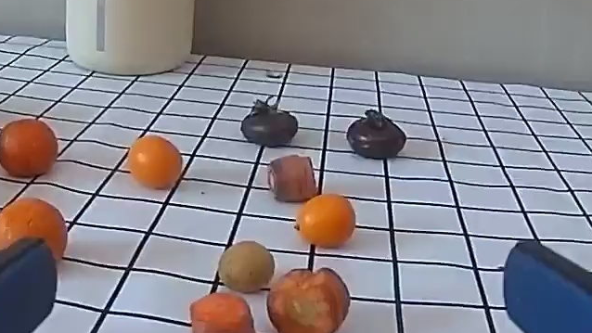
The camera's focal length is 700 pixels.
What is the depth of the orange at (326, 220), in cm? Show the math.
True size ≈ 3.3 cm
Opposite edges: (296, 220), (354, 220)
Size in the image = 354 − 296 = 58 px
Distance = focal length × true size ÷ size in the image = 700 × 3.3 ÷ 58 = 39.8 cm
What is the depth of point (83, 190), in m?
0.44
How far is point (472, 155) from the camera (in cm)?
54.9
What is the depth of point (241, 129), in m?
0.57
